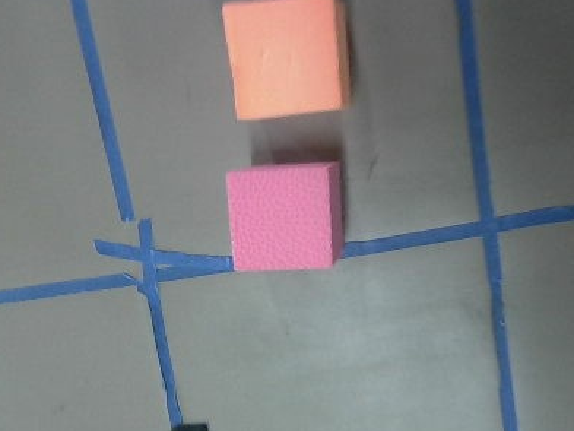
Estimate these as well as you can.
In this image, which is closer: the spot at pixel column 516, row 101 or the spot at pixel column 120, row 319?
That would be the spot at pixel column 516, row 101.
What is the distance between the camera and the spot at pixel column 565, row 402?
Estimated at 44.6 centimetres.
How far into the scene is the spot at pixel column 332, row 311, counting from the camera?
46.3 centimetres, roughly.
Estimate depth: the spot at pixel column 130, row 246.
48.0 centimetres from the camera.
